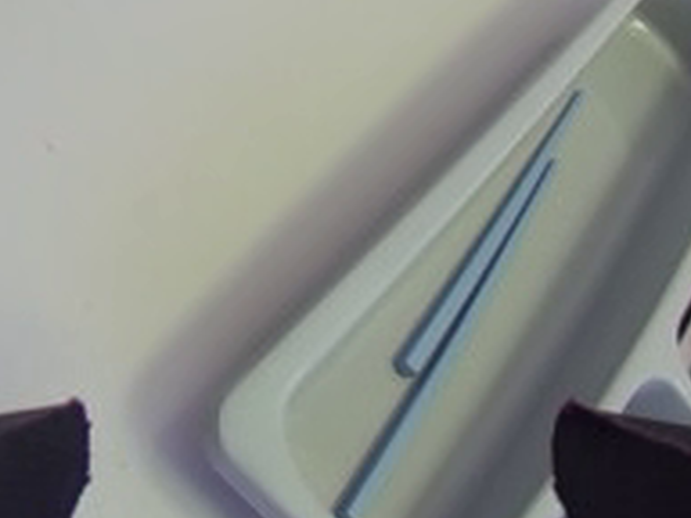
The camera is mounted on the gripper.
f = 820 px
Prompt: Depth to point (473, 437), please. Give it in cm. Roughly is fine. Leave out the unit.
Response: 26

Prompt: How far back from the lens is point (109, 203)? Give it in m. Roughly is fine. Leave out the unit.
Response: 0.23

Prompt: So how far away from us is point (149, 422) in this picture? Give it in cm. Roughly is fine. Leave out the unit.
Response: 21

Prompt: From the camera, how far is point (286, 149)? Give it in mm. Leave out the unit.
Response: 272

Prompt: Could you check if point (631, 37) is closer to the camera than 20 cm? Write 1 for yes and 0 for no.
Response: 0

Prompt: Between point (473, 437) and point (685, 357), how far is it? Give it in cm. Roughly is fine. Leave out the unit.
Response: 12

